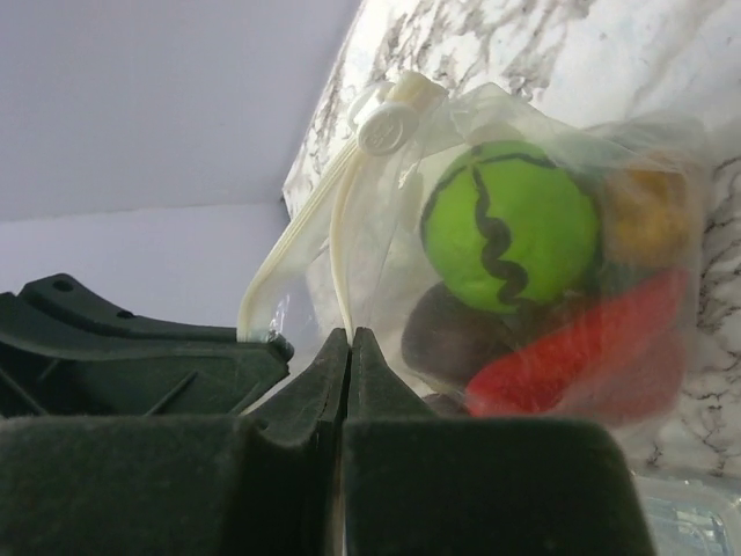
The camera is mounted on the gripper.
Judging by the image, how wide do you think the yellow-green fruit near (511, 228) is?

2.8 inches

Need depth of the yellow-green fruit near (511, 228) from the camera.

7.4 inches

